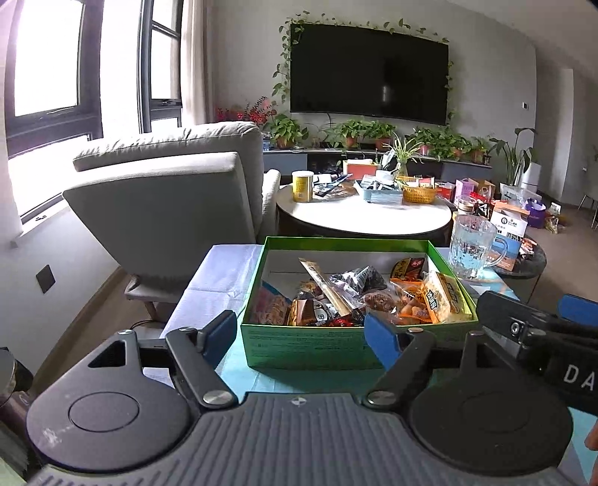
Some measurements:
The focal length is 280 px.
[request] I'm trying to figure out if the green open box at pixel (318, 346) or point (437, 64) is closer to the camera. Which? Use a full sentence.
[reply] When the green open box at pixel (318, 346) and point (437, 64) are compared by distance to the camera, the closer is the green open box at pixel (318, 346).
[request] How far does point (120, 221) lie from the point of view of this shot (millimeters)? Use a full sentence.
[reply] The distance between the lens and point (120, 221) is 707 mm.
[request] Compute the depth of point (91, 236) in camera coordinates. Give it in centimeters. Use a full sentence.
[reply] The camera sees point (91, 236) at a depth of 106.9 cm.
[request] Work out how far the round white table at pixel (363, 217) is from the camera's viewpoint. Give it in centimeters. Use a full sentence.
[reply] The depth of the round white table at pixel (363, 217) is 98.2 cm.
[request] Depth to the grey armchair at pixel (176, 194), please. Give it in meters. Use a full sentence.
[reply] Measured from the camera, the grey armchair at pixel (176, 194) is 0.638 m away.
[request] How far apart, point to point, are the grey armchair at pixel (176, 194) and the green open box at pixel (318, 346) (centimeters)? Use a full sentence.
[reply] Taking depth into account, the grey armchair at pixel (176, 194) and the green open box at pixel (318, 346) are 53.7 cm apart.
